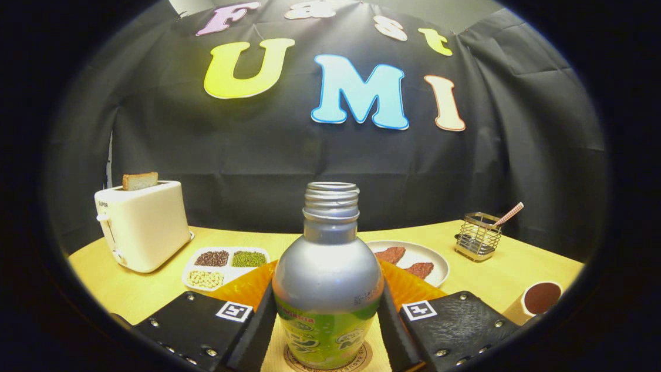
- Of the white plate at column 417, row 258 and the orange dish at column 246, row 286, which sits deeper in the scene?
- the white plate
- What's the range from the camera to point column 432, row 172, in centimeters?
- 60.7cm
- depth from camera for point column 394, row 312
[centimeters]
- 7.0cm
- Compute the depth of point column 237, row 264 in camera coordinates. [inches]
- 11.1in
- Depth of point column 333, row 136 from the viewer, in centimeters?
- 52.0cm
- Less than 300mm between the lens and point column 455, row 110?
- nope
